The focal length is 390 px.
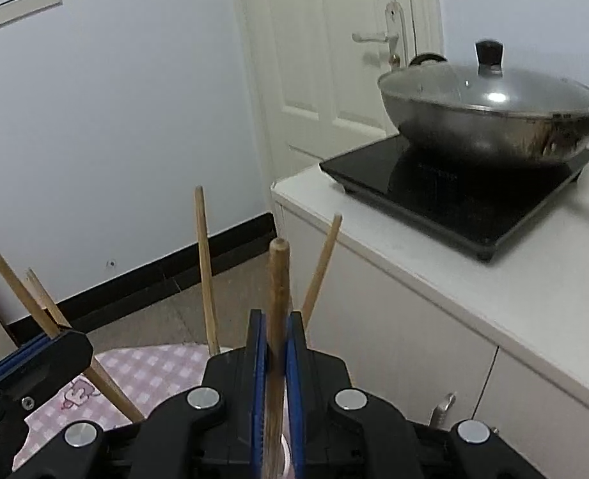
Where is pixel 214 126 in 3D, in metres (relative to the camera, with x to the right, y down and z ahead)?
(-0.334, -0.473, 1.595)

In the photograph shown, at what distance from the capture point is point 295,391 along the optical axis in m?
0.09

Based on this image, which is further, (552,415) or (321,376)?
(552,415)

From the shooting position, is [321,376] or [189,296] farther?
[189,296]

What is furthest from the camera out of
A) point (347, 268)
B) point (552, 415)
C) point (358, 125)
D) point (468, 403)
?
point (358, 125)

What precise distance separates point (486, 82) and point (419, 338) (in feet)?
1.10

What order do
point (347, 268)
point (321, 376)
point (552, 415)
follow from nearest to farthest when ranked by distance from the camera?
point (321, 376) < point (552, 415) < point (347, 268)

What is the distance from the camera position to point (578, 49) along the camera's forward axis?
491 mm

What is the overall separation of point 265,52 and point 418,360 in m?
1.29

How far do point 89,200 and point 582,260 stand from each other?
5.187ft

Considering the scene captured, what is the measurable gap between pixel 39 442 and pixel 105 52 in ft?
4.49

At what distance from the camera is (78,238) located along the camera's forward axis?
4.814ft

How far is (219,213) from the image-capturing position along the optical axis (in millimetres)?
1776

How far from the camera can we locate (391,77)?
509 millimetres

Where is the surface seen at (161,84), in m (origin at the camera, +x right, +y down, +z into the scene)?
(-0.517, -0.608, 1.403)

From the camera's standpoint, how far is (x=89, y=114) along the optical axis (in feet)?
4.27

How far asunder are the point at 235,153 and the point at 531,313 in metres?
1.53

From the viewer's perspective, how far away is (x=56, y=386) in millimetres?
121

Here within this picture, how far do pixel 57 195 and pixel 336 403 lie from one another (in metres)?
1.59

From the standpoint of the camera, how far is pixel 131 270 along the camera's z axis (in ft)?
5.42

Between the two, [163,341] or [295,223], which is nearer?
[295,223]

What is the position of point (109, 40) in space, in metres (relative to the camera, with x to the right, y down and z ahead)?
(-0.686, -0.741, 1.224)

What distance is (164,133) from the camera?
4.901 ft
